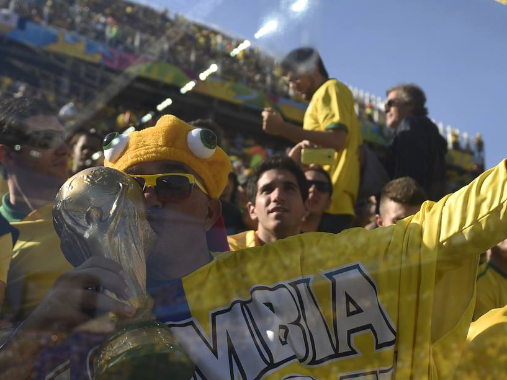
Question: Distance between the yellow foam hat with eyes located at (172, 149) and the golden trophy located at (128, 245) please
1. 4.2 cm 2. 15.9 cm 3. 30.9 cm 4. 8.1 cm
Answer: 3

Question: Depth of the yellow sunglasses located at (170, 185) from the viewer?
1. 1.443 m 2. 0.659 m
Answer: 1

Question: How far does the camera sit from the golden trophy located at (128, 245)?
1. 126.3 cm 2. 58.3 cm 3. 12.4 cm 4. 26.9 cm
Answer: 1

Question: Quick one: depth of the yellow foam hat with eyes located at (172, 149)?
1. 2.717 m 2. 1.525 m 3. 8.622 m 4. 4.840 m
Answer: 2

